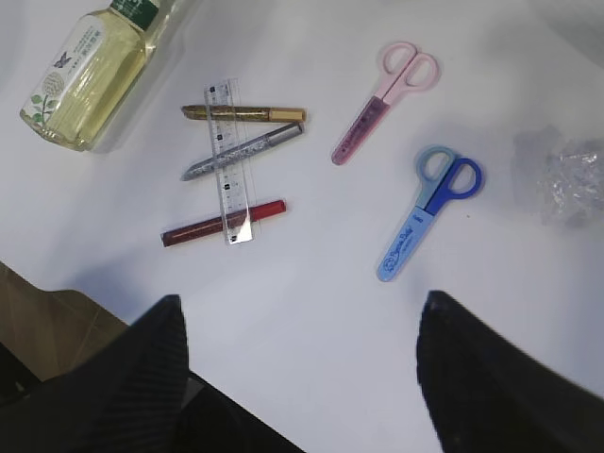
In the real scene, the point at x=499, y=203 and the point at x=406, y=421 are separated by 189 millimetres, point to point.
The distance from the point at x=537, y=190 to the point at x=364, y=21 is 215 millimetres.
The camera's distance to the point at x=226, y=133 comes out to 457 millimetres.
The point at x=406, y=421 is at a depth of 372 millimetres.
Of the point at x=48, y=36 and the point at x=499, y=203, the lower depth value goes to the point at x=499, y=203.
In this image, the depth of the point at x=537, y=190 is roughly 365 millimetres.
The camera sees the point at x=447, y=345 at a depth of 99 millimetres.
